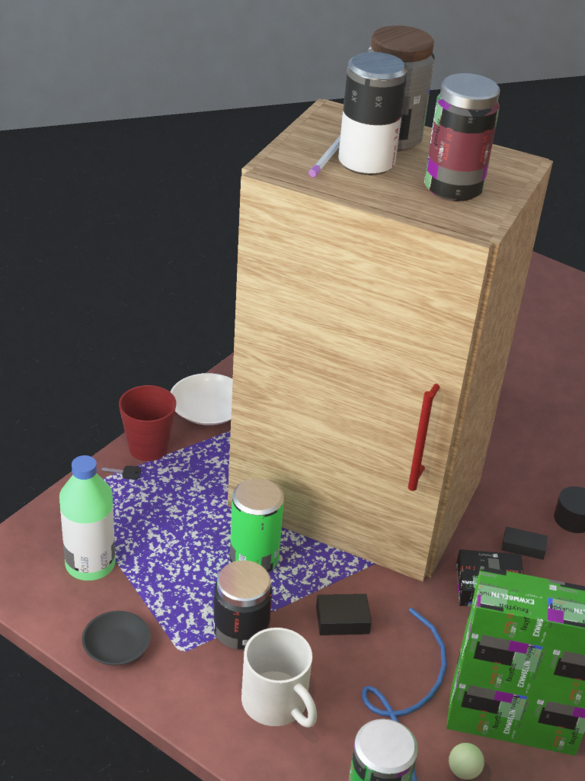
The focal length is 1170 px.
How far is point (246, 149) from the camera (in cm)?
392.4
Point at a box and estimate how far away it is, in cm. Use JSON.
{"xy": [522, 663], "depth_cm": 129.1}
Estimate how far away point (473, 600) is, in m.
1.317
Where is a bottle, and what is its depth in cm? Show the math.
Pixel: (87, 522)
Edges: (61, 519), (113, 516)
Apparent size = √((113 − 61)² + (519 − 516)²) = 52 px
Physical size ≈ 6.4 cm
Depth = focal length × physical size / apparent size = 1170 × 6.4 / 52 = 144.0 cm
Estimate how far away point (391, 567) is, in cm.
157.2
